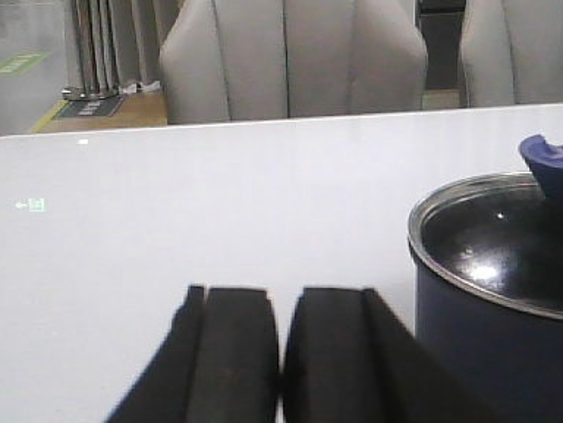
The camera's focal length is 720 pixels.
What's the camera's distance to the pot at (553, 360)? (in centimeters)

32.5 cm.

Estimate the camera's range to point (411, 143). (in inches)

31.9 in.

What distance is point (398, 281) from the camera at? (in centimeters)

52.7 cm.

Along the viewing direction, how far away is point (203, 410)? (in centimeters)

8.3 cm.

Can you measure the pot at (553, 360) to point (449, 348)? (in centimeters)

5.7 cm.

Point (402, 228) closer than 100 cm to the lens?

Yep.

